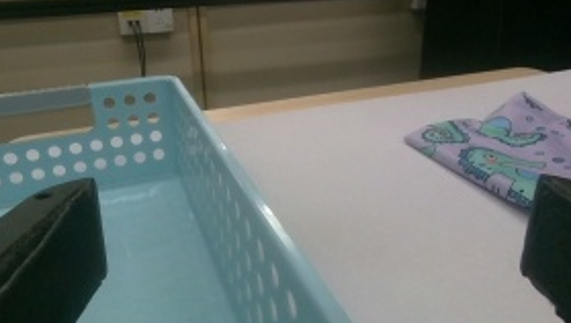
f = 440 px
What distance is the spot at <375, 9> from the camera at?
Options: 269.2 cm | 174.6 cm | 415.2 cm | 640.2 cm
174.6 cm

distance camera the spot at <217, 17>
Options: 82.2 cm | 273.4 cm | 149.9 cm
149.9 cm

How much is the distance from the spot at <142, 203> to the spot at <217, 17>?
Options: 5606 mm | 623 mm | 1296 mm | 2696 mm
1296 mm

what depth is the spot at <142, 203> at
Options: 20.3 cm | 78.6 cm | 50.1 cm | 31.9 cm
31.9 cm

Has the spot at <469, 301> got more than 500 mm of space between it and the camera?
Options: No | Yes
No

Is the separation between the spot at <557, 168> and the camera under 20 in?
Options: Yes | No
Yes

